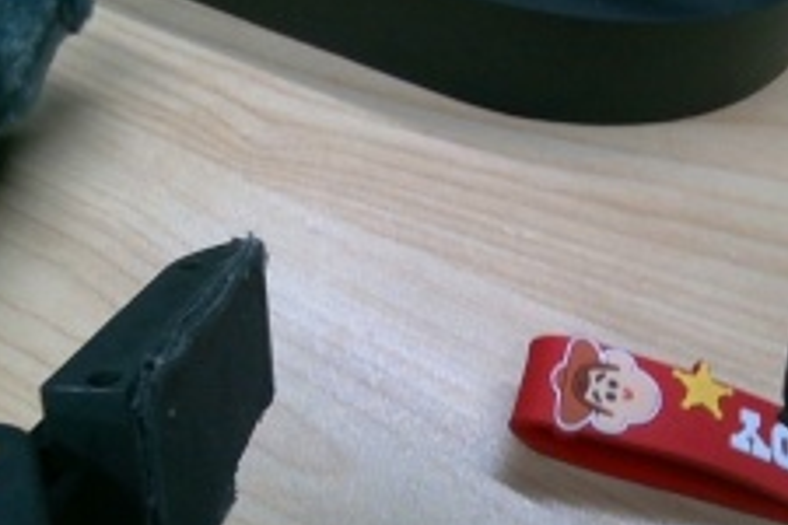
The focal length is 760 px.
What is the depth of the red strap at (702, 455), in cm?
12.4
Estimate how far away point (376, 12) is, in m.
0.179
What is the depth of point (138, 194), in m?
0.161
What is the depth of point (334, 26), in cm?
18.8
